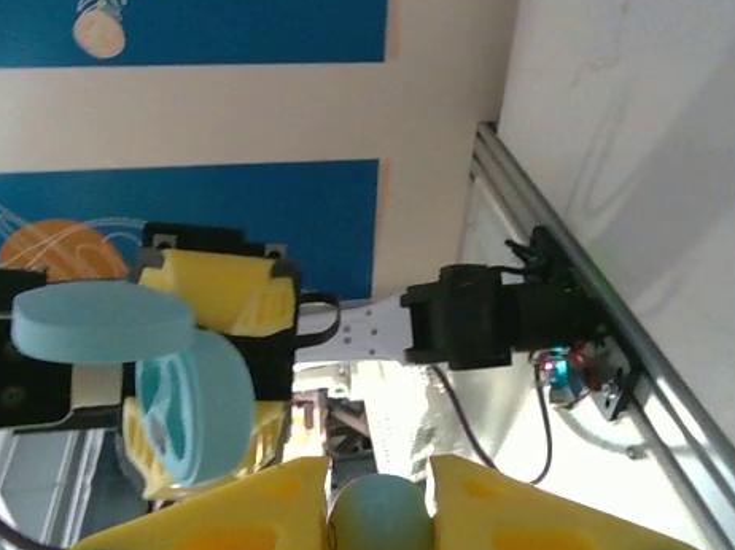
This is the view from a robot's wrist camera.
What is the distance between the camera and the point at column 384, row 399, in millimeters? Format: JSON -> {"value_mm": 1101}
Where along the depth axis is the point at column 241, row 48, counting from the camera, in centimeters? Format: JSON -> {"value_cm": 67.9}
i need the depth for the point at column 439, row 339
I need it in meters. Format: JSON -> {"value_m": 0.509}
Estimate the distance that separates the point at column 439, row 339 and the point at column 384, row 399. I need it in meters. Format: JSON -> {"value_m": 0.616}
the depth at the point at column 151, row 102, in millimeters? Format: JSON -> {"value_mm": 701}
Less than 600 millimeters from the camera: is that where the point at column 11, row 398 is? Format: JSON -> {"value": true}
